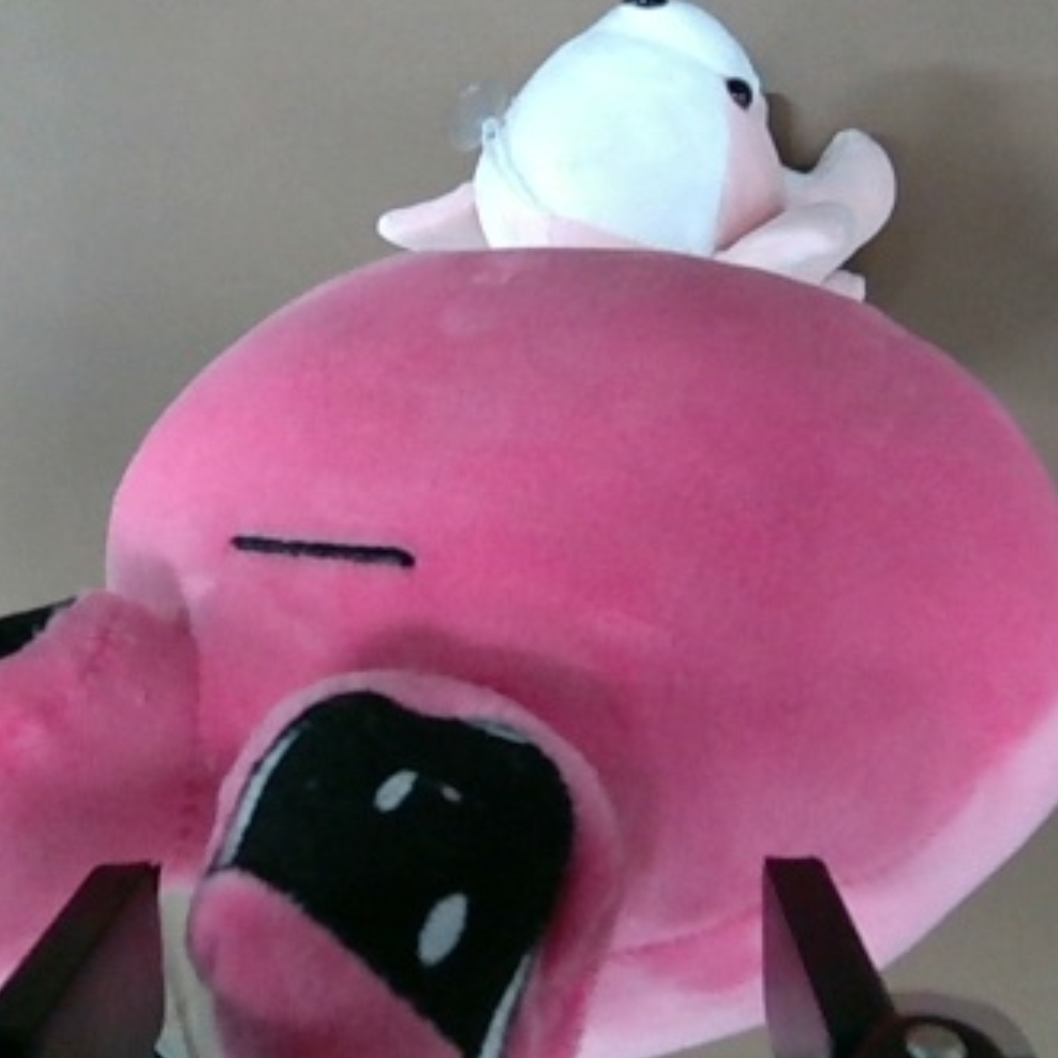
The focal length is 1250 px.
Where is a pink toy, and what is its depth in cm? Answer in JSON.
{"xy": [557, 586], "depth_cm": 16.4}
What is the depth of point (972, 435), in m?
0.191
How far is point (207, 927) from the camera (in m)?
0.135
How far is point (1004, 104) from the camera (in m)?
0.469
